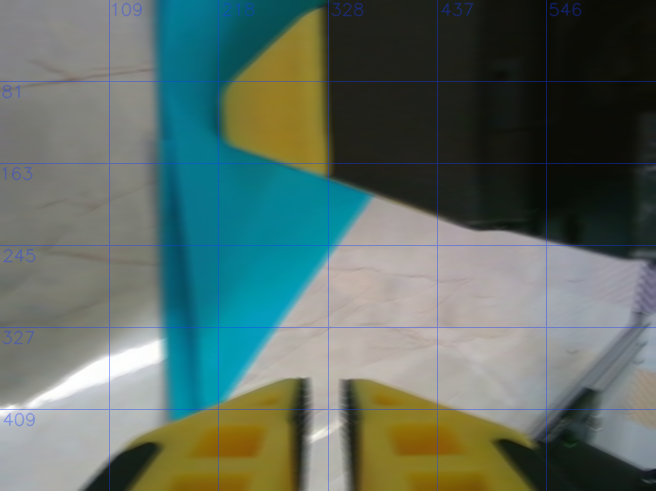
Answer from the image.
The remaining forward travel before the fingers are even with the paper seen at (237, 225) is 5 centimetres.
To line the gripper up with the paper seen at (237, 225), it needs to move 3 centimetres to the left.
